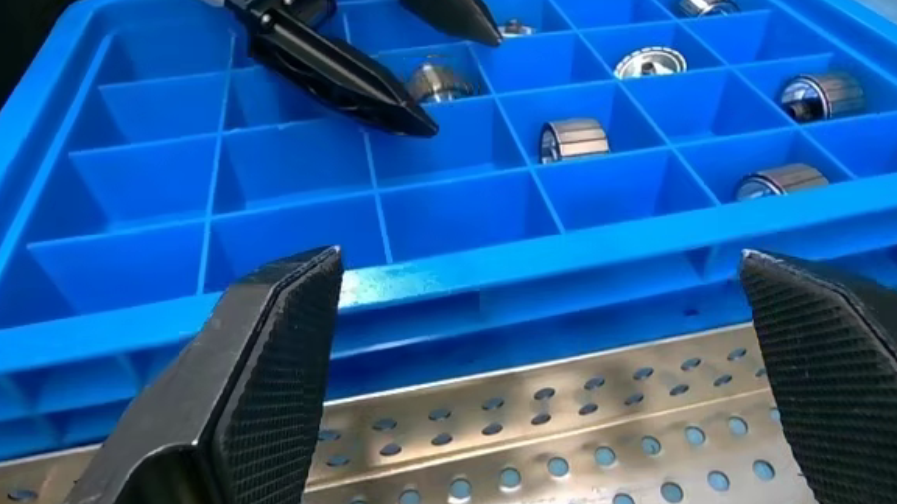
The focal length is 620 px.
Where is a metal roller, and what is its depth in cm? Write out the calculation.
Location: (573, 137)
Edge pixels: (539, 144), (604, 133)
Size in pixels = sqrt((604 - 539)^2 + (144 - 133)^2) = 66 px
Physical size ≈ 2.6 cm
Distance from the camera = focal length * physical size / size in pixels = 620 * 2.6 / 66 = 24.4 cm
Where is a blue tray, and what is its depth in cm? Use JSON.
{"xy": [154, 167], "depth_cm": 23.6}
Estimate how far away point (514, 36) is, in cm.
29.3
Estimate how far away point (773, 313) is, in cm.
9.2
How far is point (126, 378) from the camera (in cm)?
14.6
